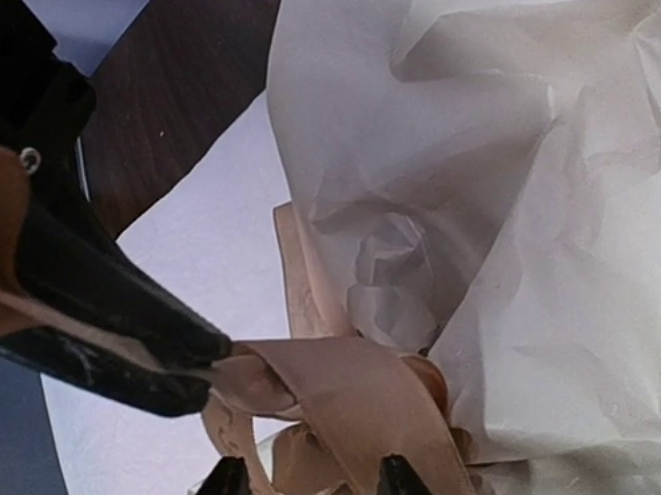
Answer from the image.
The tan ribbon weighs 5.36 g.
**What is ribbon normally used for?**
Tying or decorating gifts

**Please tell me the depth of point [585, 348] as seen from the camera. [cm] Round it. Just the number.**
10

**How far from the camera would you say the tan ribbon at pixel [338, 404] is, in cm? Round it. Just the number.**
9

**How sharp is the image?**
Somewhat soft and grainy

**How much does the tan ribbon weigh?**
5.36 g

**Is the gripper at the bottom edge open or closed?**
Open

